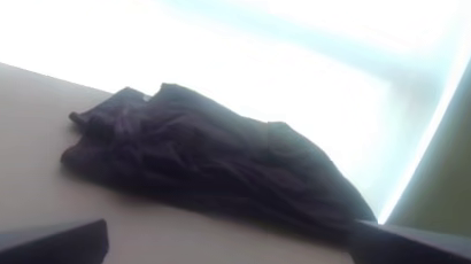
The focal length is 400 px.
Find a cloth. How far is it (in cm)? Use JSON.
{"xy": [213, 155], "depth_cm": 40.4}
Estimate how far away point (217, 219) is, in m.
0.35
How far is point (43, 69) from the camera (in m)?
0.63
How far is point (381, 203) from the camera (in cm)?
81.6
